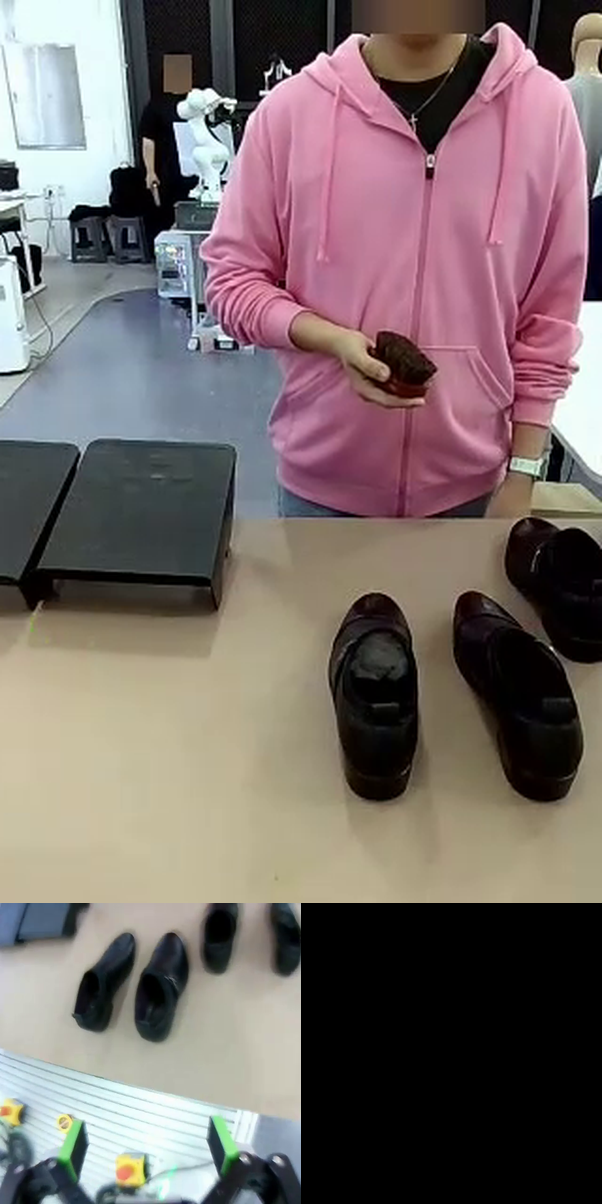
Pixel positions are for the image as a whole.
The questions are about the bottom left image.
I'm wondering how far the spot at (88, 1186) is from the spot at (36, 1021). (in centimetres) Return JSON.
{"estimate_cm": 54.8}
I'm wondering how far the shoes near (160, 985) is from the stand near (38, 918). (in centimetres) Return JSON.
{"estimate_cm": 49.9}
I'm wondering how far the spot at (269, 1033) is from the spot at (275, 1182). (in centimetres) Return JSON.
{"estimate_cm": 42.6}
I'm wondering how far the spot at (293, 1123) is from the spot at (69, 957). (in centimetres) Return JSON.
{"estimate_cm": 146.8}
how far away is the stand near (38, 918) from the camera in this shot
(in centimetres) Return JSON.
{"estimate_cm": 57.7}
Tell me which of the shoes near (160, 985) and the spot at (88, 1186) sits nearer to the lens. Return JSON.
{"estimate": "shoes near (160, 985)"}
